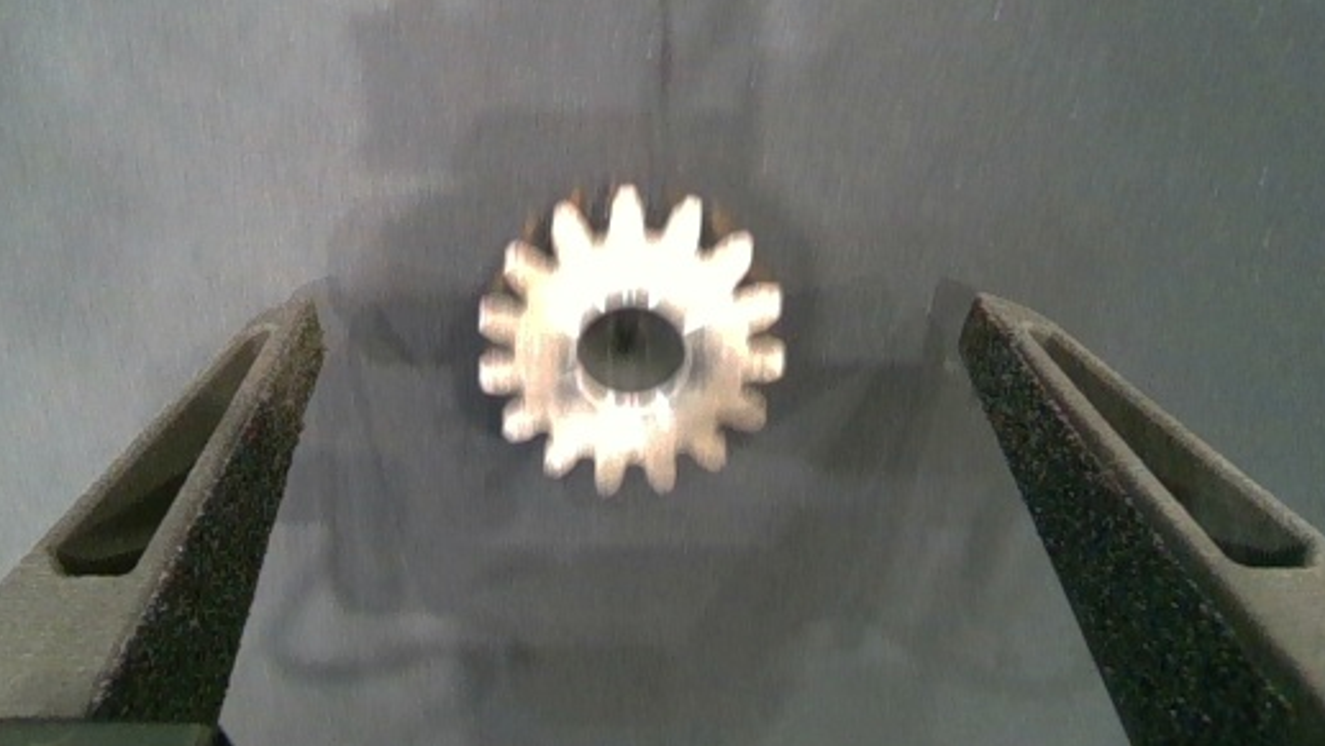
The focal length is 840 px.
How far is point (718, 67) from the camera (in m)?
0.122
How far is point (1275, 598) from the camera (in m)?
0.073
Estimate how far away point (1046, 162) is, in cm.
12.6
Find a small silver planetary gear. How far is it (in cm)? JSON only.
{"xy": [631, 360], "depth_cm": 13.6}
